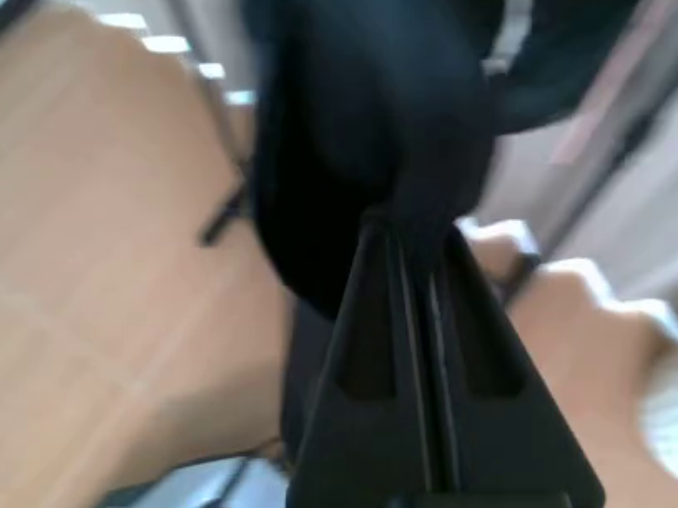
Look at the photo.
(1) i need the depth for the spot at (127, 107)
Solution: approx. 1.67 m
(2) In this image, which is closer: the spot at (118, 158) or the spot at (24, 435)?
Solution: the spot at (24, 435)
(3) At what distance from the camera does the spot at (675, 362) appear?
Solution: approx. 1.09 m
